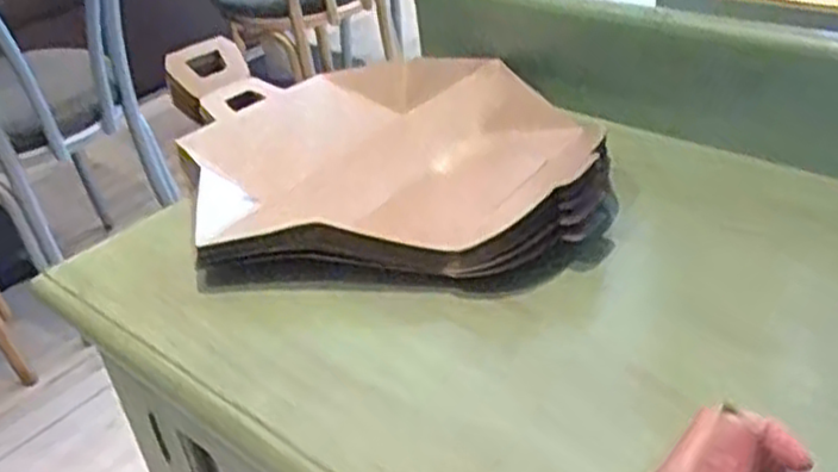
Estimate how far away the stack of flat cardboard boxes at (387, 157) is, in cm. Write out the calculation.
Endpoints: (176, 146), (610, 168)
True span ≈ 34.1 cm
Apparent span = sqrt((610 - 176)^2 + (168 - 146)^2) = 435 px
Focal length ≈ 870 px
Depth = focal length * true span / apparent span = 870 * 34.1 / 435 = 68.2 cm
